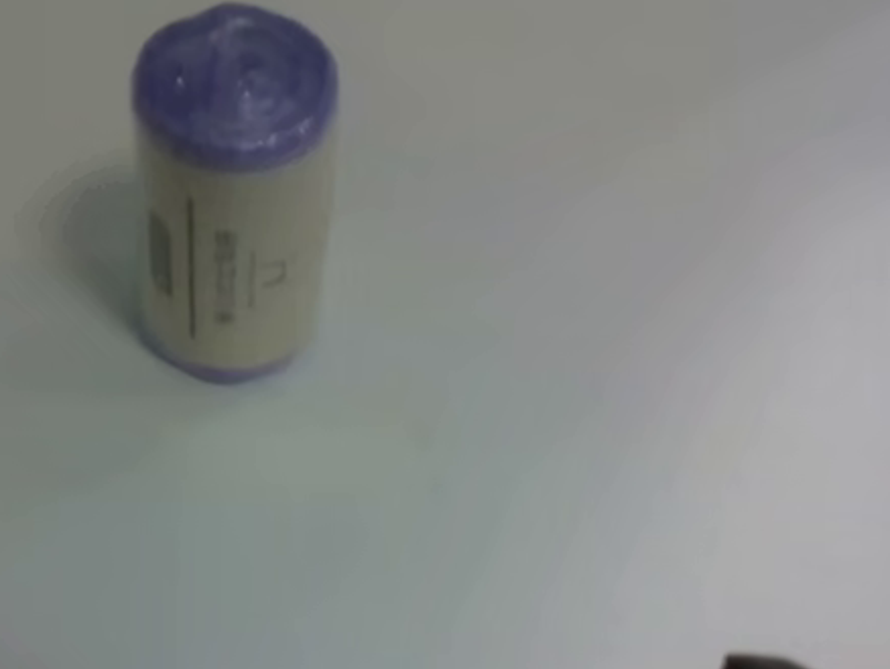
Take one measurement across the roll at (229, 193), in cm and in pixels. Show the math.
True span ~ 5.8 cm
Opposite edges: (145, 193), (332, 193)
Span in pixels = 332 - 145 = 187 px
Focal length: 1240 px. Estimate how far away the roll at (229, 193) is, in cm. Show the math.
Distance = focal length * true span / span in pixels = 1240 * 5.8 / 187 = 38.5 cm
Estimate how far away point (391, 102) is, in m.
0.538
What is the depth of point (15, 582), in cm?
41.0
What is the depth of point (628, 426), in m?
0.452
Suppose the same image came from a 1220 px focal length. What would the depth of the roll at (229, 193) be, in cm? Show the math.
Distance = focal length * true span / span in pixels = 1220 * 5.8 / 187 = 37.8 cm
